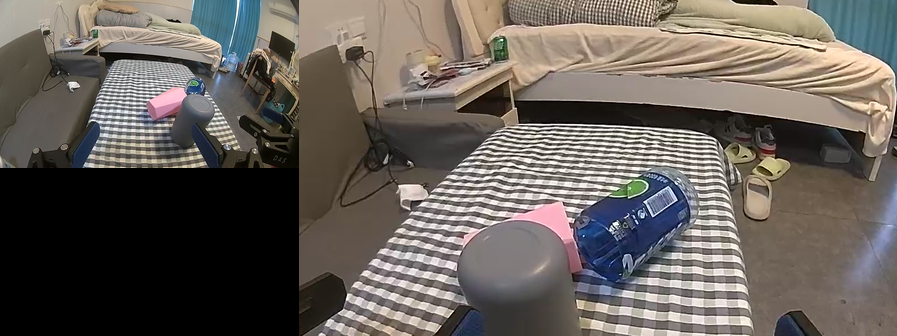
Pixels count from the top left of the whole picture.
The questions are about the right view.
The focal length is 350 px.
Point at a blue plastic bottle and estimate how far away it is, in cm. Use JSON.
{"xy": [638, 223], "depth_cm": 28.9}
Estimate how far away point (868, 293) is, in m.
0.907
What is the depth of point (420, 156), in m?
0.915
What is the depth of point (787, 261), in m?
1.047
